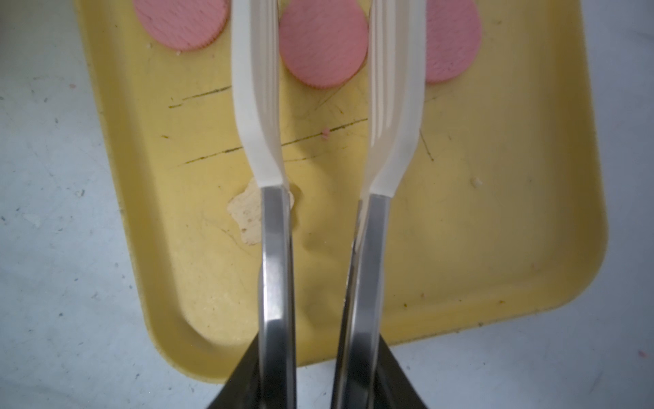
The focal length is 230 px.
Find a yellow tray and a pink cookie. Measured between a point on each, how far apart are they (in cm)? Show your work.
Yellow tray: at (496, 249), depth ≈ 11.7 cm
Pink cookie: at (185, 24), depth ≈ 10.4 cm
Gap across the image ≈ 18.0 cm
Depth gap = 11.7 - 10.4 = 1.3 cm
Straight-line distance = √(gap across the image² + depth gap²) = √(18.0² + 1.3²) = 18.0 cm
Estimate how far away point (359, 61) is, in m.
0.109
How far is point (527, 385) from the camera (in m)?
0.124
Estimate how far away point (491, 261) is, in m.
0.117
